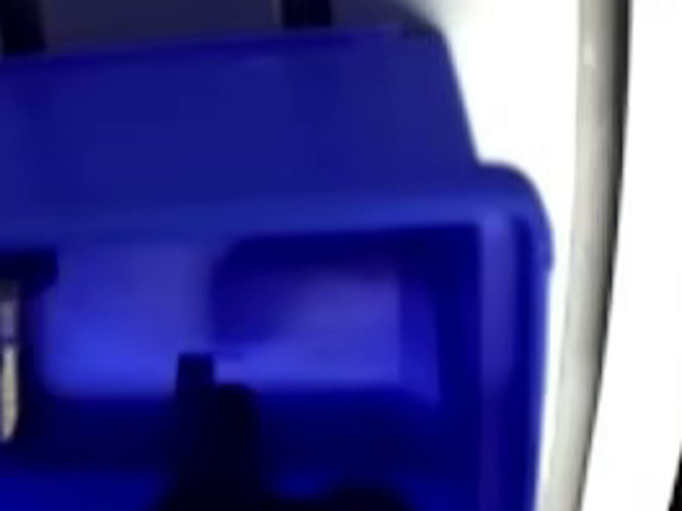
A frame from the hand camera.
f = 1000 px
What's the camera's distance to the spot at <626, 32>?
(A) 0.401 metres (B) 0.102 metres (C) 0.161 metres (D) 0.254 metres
C
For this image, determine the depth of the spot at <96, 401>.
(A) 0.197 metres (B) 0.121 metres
A
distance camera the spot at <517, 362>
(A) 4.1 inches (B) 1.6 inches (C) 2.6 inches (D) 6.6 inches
A
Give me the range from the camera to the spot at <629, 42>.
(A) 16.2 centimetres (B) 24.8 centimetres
A
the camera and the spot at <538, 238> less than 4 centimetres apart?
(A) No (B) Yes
A
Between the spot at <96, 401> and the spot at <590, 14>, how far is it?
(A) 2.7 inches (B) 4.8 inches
B
